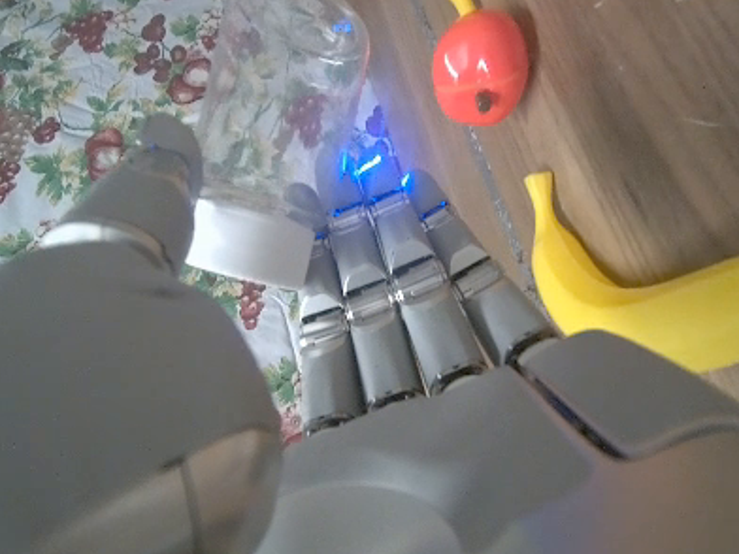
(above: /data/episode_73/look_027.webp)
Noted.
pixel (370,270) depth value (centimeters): 12.1
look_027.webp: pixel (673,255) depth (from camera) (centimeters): 18.2
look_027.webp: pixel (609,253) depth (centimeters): 22.3
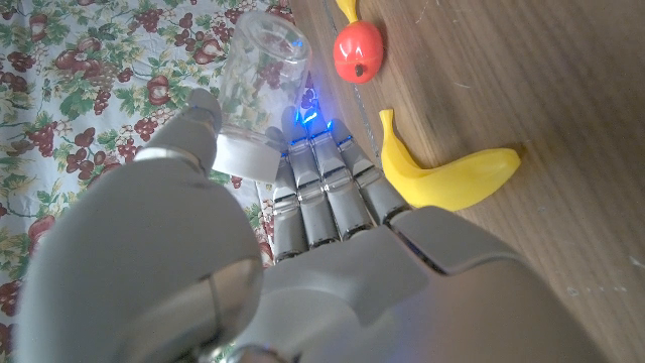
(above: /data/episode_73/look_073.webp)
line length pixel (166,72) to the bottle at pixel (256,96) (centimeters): 69.7
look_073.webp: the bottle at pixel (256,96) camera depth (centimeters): 12.6
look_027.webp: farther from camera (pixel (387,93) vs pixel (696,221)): pixel (387,93)
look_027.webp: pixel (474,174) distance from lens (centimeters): 37.7
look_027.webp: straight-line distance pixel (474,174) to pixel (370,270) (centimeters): 28.5
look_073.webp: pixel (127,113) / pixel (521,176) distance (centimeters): 80.2
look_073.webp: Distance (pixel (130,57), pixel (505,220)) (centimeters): 90.4
